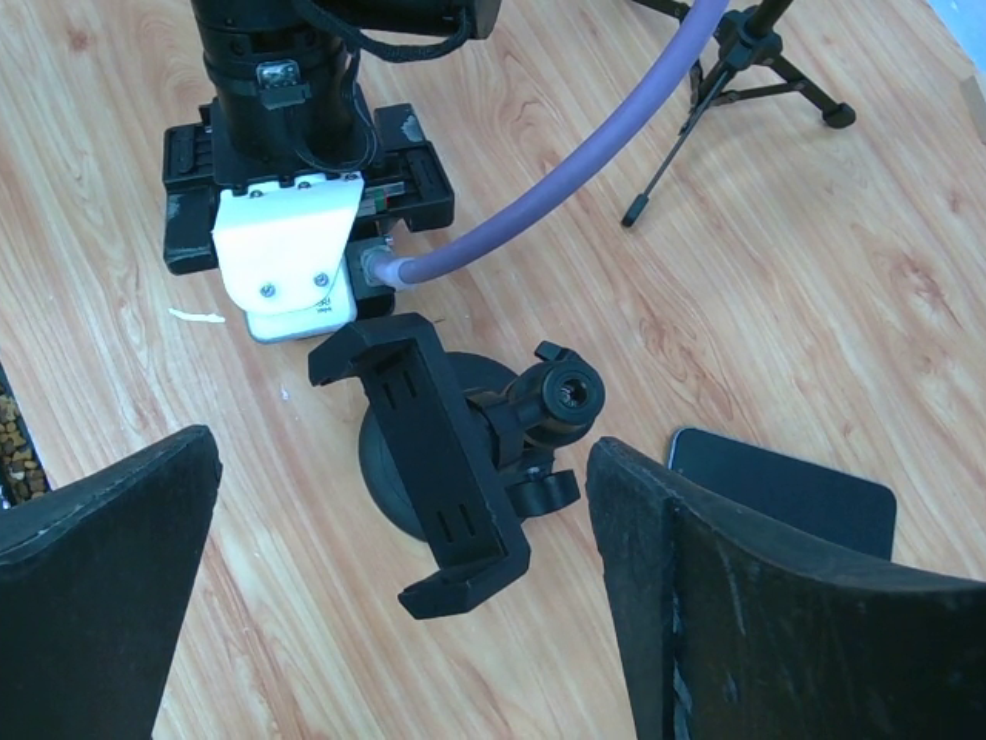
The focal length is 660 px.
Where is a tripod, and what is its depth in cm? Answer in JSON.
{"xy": [747, 39], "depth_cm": 38.8}
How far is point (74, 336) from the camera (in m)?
0.386
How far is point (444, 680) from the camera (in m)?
0.360
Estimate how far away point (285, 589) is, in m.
0.364
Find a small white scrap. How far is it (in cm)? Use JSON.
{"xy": [181, 315], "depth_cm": 39.5}
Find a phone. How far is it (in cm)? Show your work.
Pixel: (825, 501)
Edges: (669, 451), (894, 526)
Span in pixels = √((894 − 669)² + (526 − 451)²) = 237 px
True span ≈ 14.7 cm
Distance = focal length × true span ÷ span in pixels = 660 × 14.7 ÷ 237 = 40.9 cm
